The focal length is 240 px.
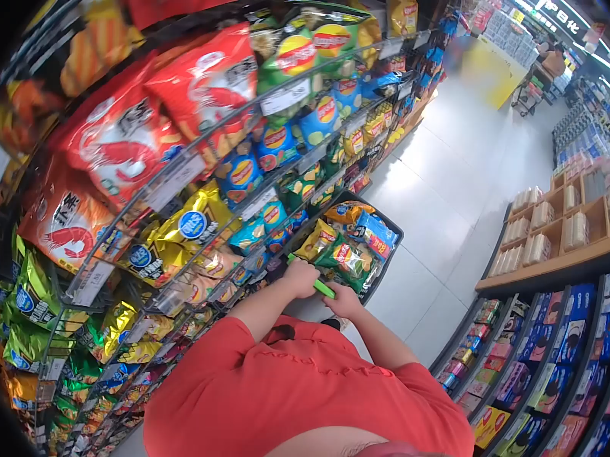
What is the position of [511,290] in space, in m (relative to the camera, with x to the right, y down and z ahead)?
(1.354, 0.409, 1.051)

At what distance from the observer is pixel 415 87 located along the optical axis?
80.1cm

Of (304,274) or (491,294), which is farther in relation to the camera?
(491,294)

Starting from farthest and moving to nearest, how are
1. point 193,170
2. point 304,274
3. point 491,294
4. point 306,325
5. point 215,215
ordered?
point 491,294
point 304,274
point 306,325
point 215,215
point 193,170

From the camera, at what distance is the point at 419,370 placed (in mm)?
367

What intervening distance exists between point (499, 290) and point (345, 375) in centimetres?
157.1

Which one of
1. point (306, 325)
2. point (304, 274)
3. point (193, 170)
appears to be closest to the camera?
point (193, 170)

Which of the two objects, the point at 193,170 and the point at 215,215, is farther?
the point at 215,215

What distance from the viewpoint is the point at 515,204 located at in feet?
4.912

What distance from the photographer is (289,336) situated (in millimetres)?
446

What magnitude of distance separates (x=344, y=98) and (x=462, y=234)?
1561 mm

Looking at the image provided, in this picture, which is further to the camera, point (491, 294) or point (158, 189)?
point (491, 294)

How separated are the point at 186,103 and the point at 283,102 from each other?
165mm

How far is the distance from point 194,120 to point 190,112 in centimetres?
1.5

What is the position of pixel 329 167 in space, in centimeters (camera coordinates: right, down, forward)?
(9.0, -23.1, 87.2)

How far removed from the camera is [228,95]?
0.859ft

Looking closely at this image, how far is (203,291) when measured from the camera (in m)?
0.646

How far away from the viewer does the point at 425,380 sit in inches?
12.73

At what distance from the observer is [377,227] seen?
948 millimetres

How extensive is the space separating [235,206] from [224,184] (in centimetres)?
8.6

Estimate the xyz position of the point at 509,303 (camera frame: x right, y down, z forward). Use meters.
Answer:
(1.298, 0.478, 1.015)

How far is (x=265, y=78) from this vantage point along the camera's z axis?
329 mm

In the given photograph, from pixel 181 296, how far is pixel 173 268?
0.343 ft
